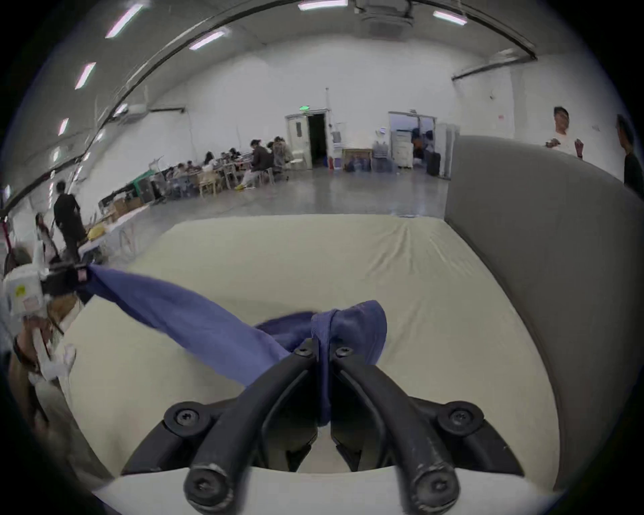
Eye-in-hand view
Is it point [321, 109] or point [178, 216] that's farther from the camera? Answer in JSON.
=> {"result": "point [321, 109]"}
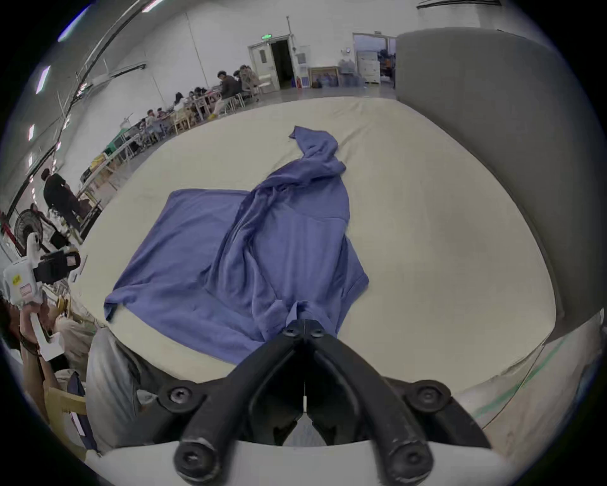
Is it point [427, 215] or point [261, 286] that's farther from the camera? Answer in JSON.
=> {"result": "point [427, 215]"}
